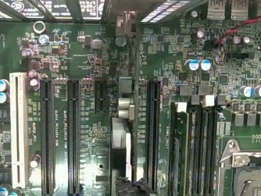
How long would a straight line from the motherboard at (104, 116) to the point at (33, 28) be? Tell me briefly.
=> roughly 8.6cm
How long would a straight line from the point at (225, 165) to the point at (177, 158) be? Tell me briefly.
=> roughly 4.1cm
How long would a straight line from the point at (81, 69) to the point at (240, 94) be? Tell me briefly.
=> roughly 12.9cm
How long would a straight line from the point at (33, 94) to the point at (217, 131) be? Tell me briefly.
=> roughly 15.0cm
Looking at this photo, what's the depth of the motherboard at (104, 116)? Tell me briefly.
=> The depth is 24.1cm.
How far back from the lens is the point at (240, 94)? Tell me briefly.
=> Approximately 25.2cm.
